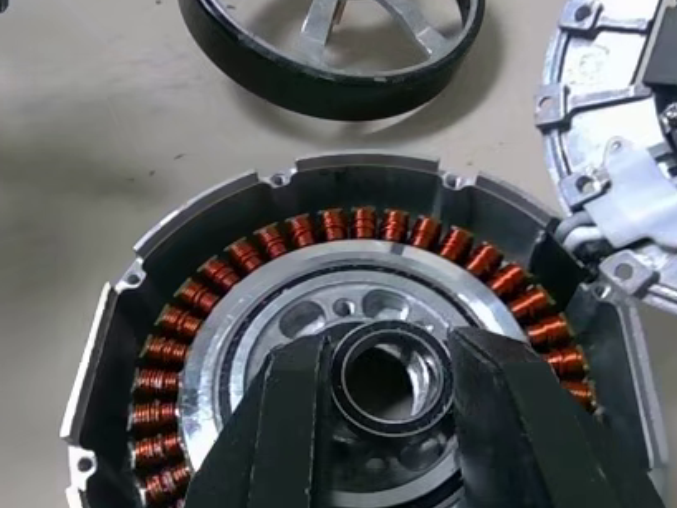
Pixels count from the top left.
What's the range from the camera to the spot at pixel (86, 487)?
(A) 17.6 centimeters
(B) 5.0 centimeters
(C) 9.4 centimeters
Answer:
(C) 9.4 centimeters
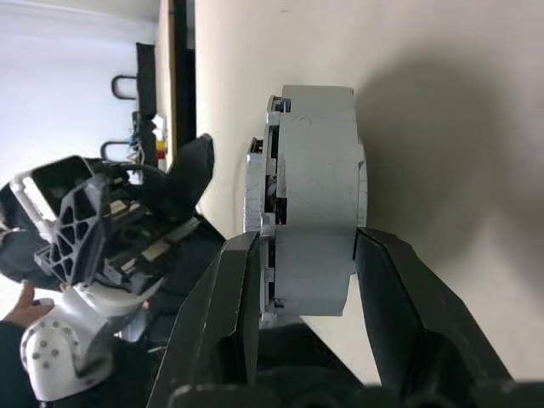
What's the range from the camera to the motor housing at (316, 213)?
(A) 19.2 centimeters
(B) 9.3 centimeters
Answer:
(B) 9.3 centimeters
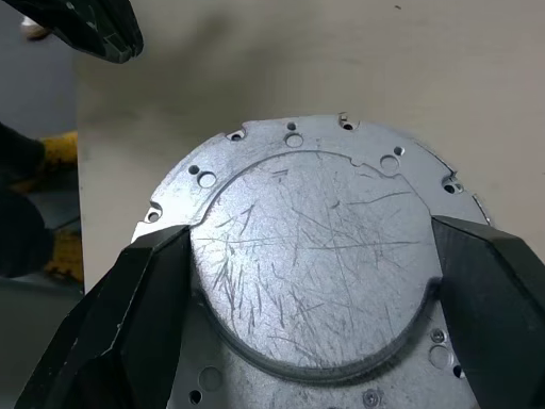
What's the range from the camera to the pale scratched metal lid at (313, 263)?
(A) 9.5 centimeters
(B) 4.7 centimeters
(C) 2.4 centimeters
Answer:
(A) 9.5 centimeters
